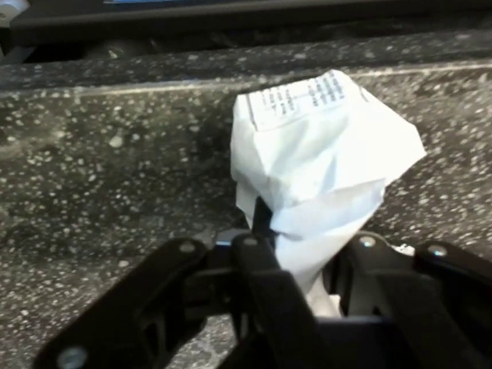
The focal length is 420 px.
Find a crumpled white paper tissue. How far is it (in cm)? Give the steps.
Position in the image: (325, 150)
Endpoints: (234, 103), (369, 218)
Size in the image = √((369 - 234)² + (218 - 103)²) = 177 px
True size ≈ 5.6 cm
Depth = focal length × true size / size in the image = 420 × 5.6 / 177 = 13.3 cm
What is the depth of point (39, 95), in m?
0.153
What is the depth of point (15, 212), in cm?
18.5
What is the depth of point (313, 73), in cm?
15.0
